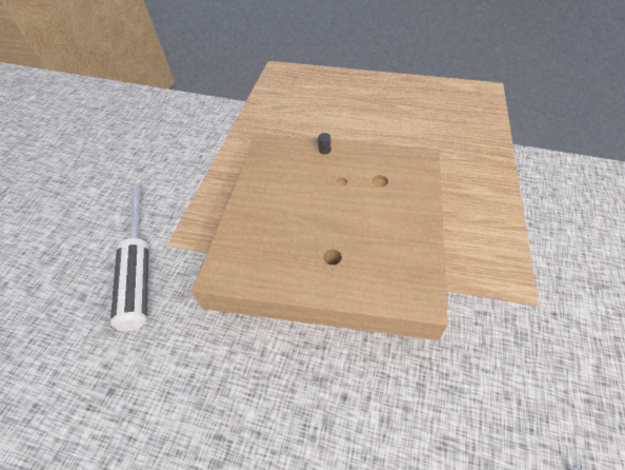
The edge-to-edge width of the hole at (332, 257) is 1.4 cm.
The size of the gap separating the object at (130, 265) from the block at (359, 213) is 3.8 cm.
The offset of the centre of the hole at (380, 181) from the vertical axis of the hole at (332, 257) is 9.1 cm.
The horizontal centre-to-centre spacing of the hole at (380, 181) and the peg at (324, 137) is 6.6 cm.
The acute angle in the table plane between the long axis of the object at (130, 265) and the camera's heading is 10°.
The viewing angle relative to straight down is 35°.
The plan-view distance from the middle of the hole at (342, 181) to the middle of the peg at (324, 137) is 4.5 cm.
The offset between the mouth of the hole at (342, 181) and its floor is 0.4 cm.
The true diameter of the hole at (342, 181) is 1.0 cm.
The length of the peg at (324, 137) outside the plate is 1.7 cm.
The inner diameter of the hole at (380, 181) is 1.5 cm.
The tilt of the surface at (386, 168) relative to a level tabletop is 0°.
